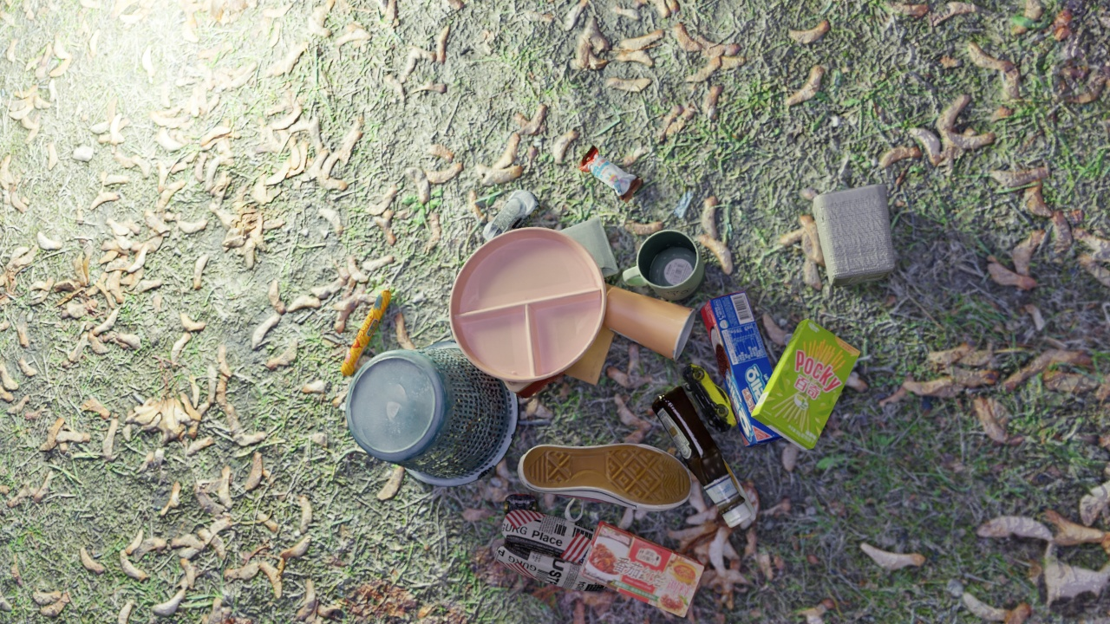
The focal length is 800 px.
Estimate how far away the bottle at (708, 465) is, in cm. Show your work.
Edges: (664, 392), (742, 526)
Real size: about 21.0 cm
Size in the image = sqrt((742 - 664)^2 + (526 - 392)^2) = 155 px
Distance = focal length * real size / size in the image = 800 * 21.0 / 155 = 108.4 cm
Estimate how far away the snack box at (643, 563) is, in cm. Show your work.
Edges: (589, 548), (695, 592)
Real size: about 15.5 cm
Size in the image = sqrt((695 - 589)^2 + (592 - 548)^2) = 115 px
Distance = focal length * real size / size in the image = 800 * 15.5 / 115 = 107.8 cm
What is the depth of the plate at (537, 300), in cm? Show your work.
Edges: (523, 227), (523, 388)
Real size: about 22.9 cm
Size in the image = 388 - 227 = 161 px
Distance = focal length * real size / size in the image = 800 * 22.9 / 161 = 113.8 cm
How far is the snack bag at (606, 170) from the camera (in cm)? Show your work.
Edges: (584, 155), (635, 192)
Real size: about 9.6 cm
Size in the image = sqrt((635 - 584)^2 + (192 - 155)^2) = 63 px
Distance = focal length * real size / size in the image = 800 * 9.6 / 63 = 121.9 cm
